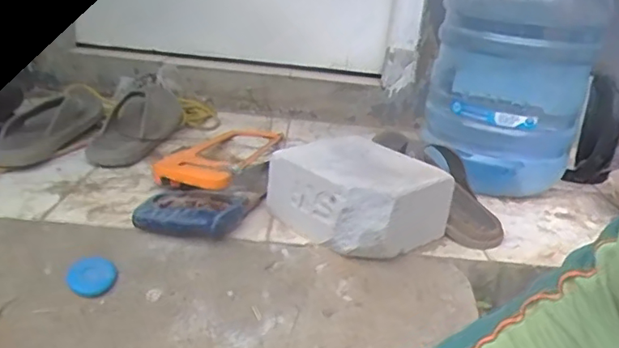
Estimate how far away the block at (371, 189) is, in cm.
77.8
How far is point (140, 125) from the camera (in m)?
0.98
